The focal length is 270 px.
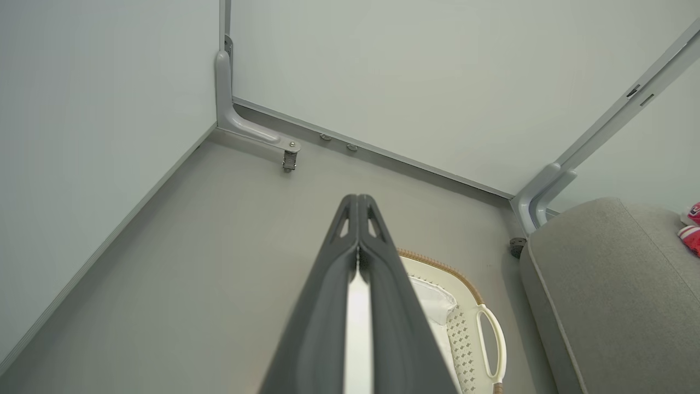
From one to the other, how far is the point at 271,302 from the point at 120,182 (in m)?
0.319

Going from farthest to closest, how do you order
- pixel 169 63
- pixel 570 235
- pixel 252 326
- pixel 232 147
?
pixel 232 147
pixel 570 235
pixel 252 326
pixel 169 63

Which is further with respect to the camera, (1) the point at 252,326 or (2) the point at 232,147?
(2) the point at 232,147

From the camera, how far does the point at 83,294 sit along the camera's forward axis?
1.343 ft

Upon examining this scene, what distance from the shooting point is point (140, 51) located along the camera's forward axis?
34.4 centimetres

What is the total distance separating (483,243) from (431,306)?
371 millimetres

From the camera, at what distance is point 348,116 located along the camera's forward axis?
75.5cm

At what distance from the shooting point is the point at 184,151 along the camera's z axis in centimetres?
55.0

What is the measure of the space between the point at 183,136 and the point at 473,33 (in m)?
0.659

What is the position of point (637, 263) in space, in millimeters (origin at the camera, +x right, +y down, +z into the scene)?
(505, 134, 445)

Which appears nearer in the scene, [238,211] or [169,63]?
[169,63]

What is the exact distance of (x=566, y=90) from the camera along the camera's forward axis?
2.117 feet

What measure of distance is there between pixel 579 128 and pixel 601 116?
55mm

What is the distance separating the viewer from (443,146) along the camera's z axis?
78.8 cm

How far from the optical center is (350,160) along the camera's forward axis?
0.857 m

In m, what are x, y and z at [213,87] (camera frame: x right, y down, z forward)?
(-0.305, -0.221, 0.581)

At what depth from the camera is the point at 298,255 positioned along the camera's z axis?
0.579 metres

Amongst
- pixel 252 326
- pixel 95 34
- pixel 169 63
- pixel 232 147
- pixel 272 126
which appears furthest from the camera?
pixel 272 126

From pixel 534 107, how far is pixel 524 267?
415mm

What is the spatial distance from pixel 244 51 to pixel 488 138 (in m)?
0.696

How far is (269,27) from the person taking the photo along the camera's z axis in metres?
0.618

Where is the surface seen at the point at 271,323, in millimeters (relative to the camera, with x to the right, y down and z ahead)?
(-143, 244, 472)

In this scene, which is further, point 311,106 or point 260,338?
point 311,106
